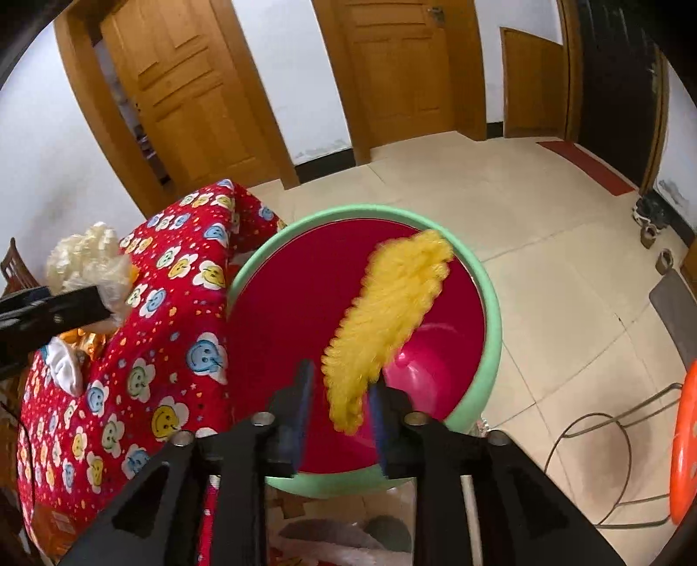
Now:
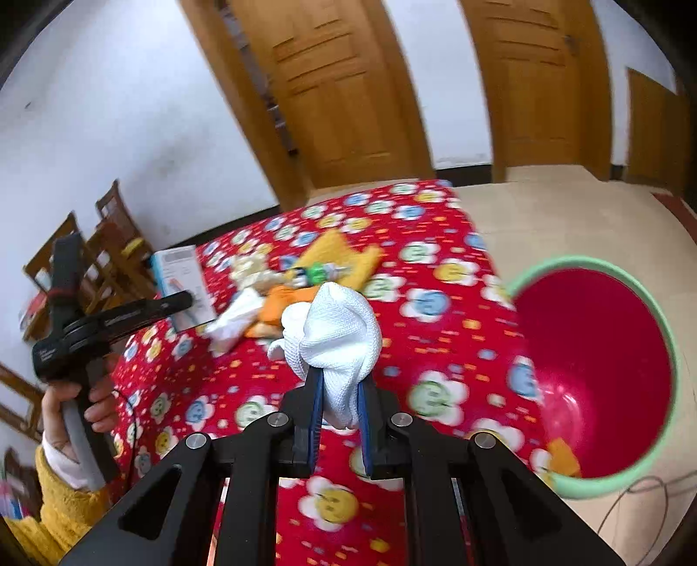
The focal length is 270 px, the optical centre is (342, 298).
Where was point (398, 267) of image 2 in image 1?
[150, 275]
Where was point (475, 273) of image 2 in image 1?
[192, 263]
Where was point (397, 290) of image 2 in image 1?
[141, 295]
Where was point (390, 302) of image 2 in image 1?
[136, 307]
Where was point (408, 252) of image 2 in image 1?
[162, 259]
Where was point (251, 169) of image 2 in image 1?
[126, 202]
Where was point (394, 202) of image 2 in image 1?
[175, 215]
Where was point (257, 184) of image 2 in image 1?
[133, 216]
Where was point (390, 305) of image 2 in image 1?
[135, 309]
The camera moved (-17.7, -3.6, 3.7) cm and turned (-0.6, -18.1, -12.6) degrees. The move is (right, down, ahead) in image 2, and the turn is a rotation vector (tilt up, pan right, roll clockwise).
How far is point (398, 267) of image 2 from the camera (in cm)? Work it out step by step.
Match in image 1: (150, 275)
Lens distortion: too large to triangulate
Depth ≈ 26.7 cm
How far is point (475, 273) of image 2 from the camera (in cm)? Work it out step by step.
Match in image 1: (192, 263)
Lens distortion: too large to triangulate
Depth ≈ 22.7 cm
